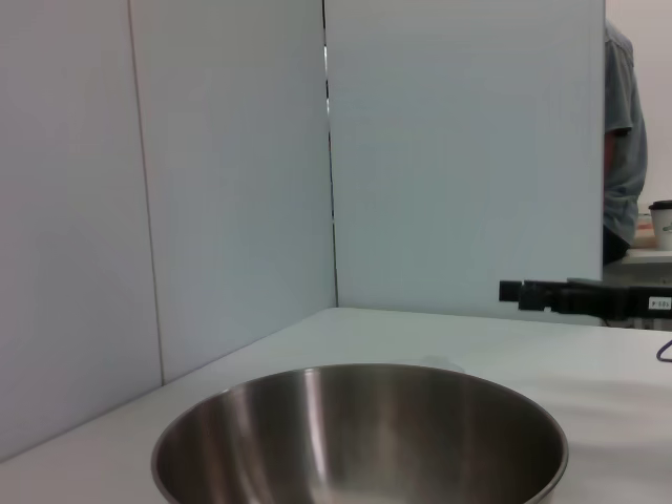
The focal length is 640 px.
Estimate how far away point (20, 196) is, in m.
0.552
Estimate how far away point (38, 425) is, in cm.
57.0
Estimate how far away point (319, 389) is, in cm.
44.8
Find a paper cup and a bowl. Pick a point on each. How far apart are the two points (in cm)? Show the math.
Paper cup: pixel (662, 223), depth ~ 159.6 cm
Bowl: pixel (357, 437), depth ~ 44.3 cm
Offset across the image ~ 82.8 cm
Depth offset = 159.6 - 44.3 = 115.3 cm
Total distance = sqrt(offset across the image**2 + depth offset**2) = sqrt(82.8**2 + 115.3**2) = 142.0 cm
